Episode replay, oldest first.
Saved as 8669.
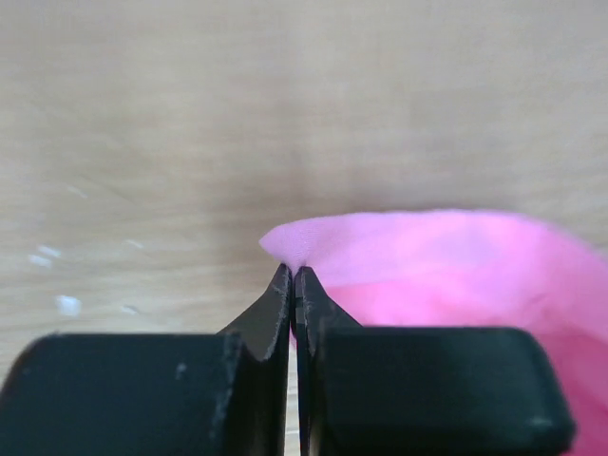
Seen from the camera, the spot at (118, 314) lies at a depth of 291 mm.
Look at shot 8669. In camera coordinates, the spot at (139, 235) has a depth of 290 mm.
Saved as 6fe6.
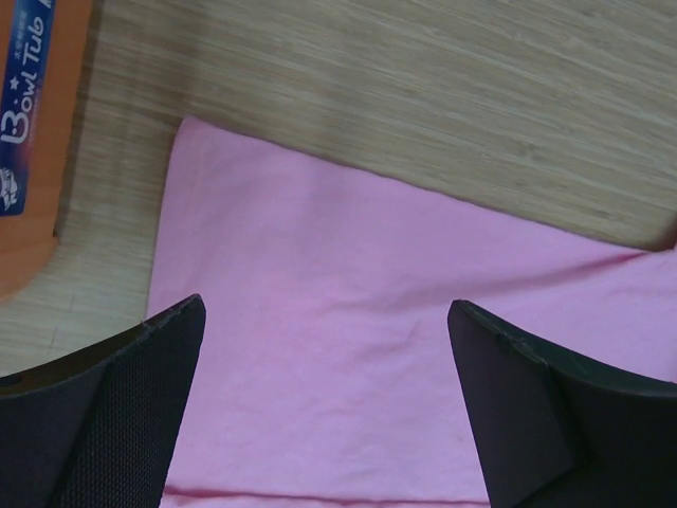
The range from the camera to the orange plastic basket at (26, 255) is 232 mm.
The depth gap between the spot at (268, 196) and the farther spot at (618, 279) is 63 mm.
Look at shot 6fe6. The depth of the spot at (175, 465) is 310 mm.
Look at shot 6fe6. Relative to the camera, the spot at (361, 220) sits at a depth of 307 mm.
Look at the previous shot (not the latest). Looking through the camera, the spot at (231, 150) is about 294 mm away.
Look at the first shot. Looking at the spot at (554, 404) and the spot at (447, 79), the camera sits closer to the spot at (554, 404).
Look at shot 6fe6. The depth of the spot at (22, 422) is 61 mm.
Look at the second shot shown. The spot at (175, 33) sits 266 mm from the camera.
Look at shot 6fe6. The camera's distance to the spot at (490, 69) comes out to 307 mm.
